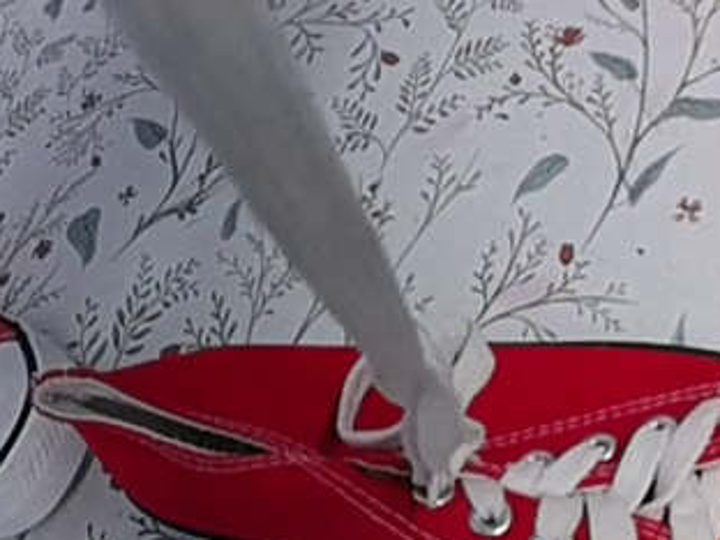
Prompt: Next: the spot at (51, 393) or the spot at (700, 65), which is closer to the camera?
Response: the spot at (51, 393)

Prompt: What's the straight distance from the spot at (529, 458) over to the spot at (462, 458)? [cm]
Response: 2.3 cm

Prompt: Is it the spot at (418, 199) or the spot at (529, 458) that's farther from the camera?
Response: the spot at (418, 199)

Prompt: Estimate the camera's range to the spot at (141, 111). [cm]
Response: 38.0 cm

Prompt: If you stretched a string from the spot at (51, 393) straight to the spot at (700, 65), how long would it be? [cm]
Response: 25.6 cm

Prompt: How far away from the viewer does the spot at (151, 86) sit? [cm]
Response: 39.0 cm

